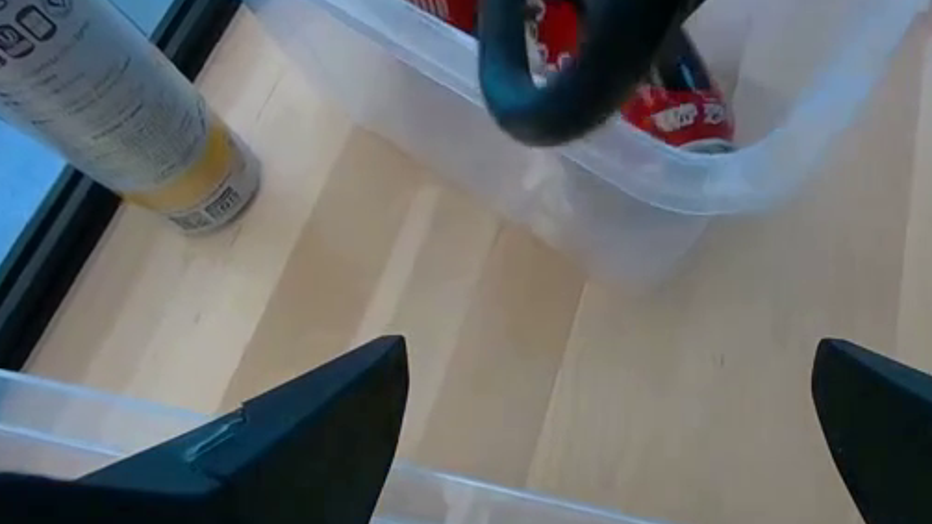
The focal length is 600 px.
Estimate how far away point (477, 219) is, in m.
0.295
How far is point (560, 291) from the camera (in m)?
0.280
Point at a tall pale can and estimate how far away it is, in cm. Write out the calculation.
Location: (78, 73)
Edge pixels: (34, 137), (131, 20)
Size in pixels = √((131 - 34)² + (137 - 20)²) = 152 px
Actual size ≈ 5.4 cm
Distance from the camera = focal length · actual size / size in pixels = 600 · 5.4 / 152 = 21.3 cm
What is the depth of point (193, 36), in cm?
32.8
